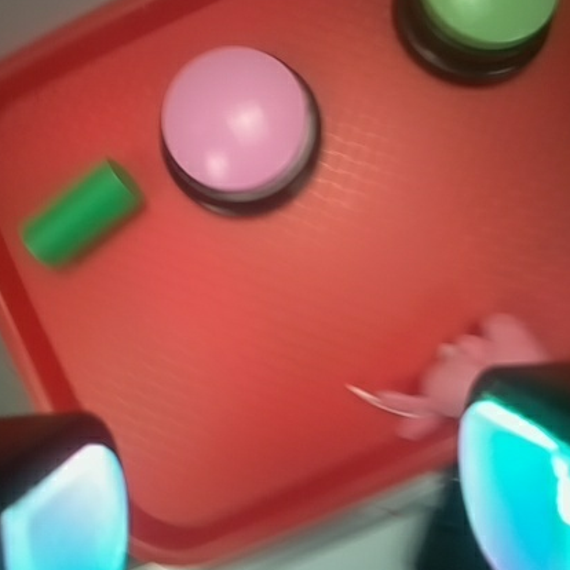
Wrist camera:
To crop this photo so the pink-topped button at x=238, y=127 is cut out but the green button at x=482, y=3 stays in, which side should be trimmed: left or right?

left

Leave the leftmost of the two items and take the other. Which one gets taken, the green button at x=482, y=3 or the small green cylinder at x=81, y=214?

the green button

To close the gap between the pink-topped button at x=238, y=127 and the small green cylinder at x=81, y=214 by moving only the small green cylinder at x=81, y=214, which way should the arm slide it in the image, left or right?

right

